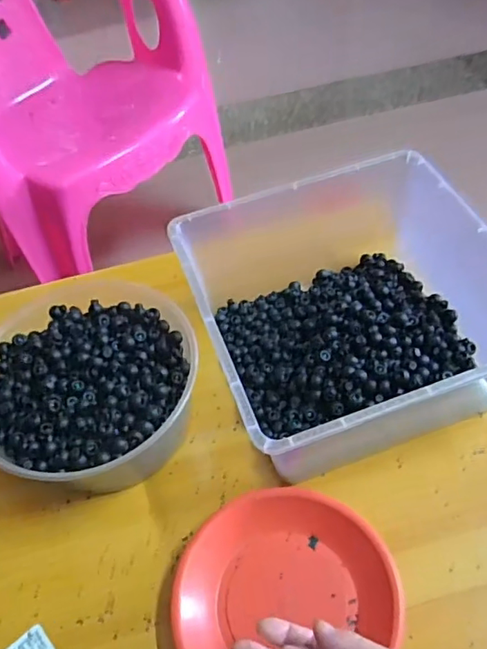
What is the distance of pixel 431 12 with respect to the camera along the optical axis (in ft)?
6.54

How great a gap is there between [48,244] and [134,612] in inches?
31.45

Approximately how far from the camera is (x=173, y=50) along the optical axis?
1.18m

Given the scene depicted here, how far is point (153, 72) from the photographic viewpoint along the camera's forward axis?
1235 mm

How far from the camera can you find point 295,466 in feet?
1.70

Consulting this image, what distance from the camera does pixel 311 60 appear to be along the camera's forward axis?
102.97 inches

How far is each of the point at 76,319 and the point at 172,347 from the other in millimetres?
111

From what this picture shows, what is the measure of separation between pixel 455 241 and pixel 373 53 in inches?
78.24

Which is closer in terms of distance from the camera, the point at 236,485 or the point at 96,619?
the point at 96,619

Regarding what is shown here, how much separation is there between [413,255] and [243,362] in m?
0.25

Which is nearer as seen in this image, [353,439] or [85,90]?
[353,439]

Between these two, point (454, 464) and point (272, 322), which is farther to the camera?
point (272, 322)

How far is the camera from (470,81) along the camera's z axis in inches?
70.17

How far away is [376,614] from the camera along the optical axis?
442 mm

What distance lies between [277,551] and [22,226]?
0.83m

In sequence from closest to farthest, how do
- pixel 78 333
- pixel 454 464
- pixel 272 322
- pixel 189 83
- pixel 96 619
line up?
pixel 96 619 < pixel 454 464 < pixel 78 333 < pixel 272 322 < pixel 189 83

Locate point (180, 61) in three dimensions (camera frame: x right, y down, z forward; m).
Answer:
(-0.127, -0.536, 1.183)

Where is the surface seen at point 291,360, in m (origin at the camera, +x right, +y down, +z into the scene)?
(0.054, 0.044, 0.597)

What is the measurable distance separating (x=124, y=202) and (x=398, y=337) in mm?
998

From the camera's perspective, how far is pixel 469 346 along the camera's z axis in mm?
578

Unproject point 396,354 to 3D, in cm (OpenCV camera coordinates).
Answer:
(16.3, 3.5, 56.5)

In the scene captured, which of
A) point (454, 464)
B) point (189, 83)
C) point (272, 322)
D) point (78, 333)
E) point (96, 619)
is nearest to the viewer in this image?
point (96, 619)

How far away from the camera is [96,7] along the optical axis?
2.49 m
